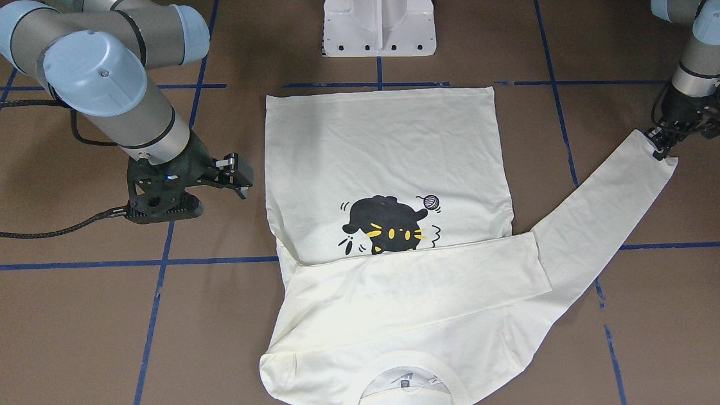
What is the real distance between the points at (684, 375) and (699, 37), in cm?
57.2
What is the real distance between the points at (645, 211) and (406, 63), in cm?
60.5
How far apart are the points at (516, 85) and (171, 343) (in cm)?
86.3
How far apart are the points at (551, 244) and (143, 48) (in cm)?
72.5
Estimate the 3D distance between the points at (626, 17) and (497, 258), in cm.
75.6
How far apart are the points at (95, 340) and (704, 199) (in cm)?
117.8
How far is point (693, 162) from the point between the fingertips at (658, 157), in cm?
8.7
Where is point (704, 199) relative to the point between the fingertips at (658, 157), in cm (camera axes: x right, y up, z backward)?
8.0, -9.0, 2.8
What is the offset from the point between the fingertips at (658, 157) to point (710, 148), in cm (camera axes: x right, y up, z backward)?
12.9, 2.2, -2.4
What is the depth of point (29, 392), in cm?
71.3
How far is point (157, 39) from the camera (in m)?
0.55
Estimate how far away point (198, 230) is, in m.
0.84
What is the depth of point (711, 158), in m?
0.96
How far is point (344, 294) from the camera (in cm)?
78.2
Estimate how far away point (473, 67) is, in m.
1.03
